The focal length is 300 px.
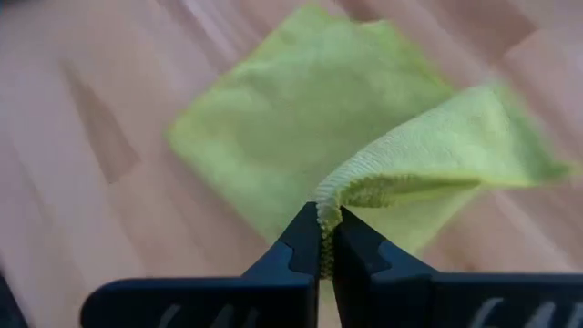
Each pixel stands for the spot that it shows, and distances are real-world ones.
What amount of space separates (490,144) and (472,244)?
0.201ft

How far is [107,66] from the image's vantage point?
231 mm

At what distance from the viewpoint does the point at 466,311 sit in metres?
0.035

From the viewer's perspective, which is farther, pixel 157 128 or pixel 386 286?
pixel 157 128

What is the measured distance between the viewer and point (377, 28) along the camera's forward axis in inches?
8.09

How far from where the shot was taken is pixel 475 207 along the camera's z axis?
181mm

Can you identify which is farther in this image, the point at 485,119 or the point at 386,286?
the point at 485,119

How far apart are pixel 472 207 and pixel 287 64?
0.152 metres

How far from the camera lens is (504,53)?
0.636ft

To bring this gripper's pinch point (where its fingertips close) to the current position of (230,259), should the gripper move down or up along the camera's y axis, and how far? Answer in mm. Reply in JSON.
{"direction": "down", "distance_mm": 44}

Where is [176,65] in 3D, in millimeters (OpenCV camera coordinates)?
(-90, -76, 224)

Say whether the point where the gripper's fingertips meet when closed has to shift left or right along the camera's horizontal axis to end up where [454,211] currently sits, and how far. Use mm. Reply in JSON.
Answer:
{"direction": "right", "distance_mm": 89}

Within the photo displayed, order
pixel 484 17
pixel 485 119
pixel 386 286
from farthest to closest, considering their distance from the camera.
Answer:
pixel 484 17
pixel 485 119
pixel 386 286

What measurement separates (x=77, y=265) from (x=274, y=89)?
18.8cm

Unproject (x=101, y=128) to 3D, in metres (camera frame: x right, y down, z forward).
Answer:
(-0.147, -0.028, 0.223)

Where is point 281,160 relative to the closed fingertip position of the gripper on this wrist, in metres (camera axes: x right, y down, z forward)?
(-0.019, -0.021, 0.088)

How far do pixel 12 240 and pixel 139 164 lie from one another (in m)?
0.114

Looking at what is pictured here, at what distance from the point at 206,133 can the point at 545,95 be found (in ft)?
0.735

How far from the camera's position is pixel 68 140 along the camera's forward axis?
0.226 m

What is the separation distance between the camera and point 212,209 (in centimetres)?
20.2

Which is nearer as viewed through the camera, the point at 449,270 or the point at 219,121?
the point at 449,270

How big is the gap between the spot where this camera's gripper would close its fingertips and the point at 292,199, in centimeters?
8.4

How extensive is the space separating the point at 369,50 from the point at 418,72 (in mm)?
36

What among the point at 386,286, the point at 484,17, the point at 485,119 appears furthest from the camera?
the point at 484,17

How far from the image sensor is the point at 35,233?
8.55 inches

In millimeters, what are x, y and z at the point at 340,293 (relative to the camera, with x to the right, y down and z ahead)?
(13, 35, 81)

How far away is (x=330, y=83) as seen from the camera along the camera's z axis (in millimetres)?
199
